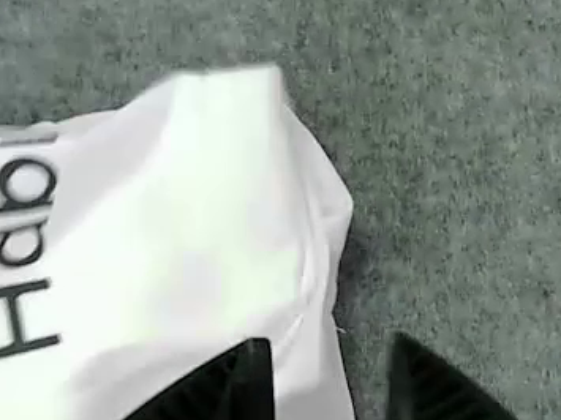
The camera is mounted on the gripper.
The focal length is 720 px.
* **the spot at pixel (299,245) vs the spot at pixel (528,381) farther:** The spot at pixel (528,381)
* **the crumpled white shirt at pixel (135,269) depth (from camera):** 19.1 cm
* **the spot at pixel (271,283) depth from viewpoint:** 19.5 cm
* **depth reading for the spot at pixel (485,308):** 23.5 cm
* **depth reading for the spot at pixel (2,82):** 20.7 cm
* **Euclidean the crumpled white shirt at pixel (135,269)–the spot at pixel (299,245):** 4.5 cm
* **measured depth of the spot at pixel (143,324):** 18.7 cm
